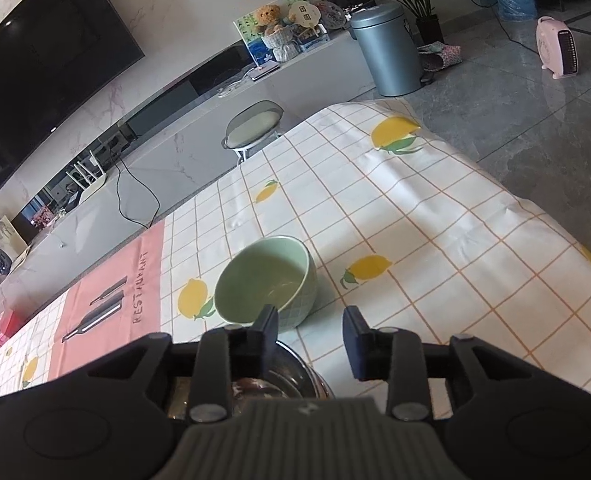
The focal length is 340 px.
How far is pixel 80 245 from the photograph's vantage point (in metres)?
1.563

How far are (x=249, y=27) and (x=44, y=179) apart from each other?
1.359m

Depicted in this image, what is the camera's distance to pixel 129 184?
146.9 cm

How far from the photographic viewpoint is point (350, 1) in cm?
145.5

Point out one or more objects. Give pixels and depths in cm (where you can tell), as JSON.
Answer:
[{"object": "steel bowl", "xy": [288, 381]}, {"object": "floor", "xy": [569, 142], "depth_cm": 75.8}]

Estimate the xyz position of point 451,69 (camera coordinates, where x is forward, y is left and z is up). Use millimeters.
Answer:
(1333, -711, 781)

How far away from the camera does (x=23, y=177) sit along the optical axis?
146.6 cm

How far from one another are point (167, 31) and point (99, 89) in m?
0.416

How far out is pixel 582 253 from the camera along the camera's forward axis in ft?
0.689

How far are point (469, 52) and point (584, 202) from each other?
115.4 centimetres

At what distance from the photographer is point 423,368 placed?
0.240 ft

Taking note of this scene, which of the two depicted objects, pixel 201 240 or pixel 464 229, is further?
pixel 201 240

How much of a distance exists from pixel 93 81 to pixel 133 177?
0.513 m

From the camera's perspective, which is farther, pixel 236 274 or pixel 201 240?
pixel 201 240

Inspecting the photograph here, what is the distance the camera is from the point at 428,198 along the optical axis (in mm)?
330

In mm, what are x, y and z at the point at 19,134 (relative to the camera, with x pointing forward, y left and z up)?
(1268, 1402, 518)

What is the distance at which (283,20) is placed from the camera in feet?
4.539
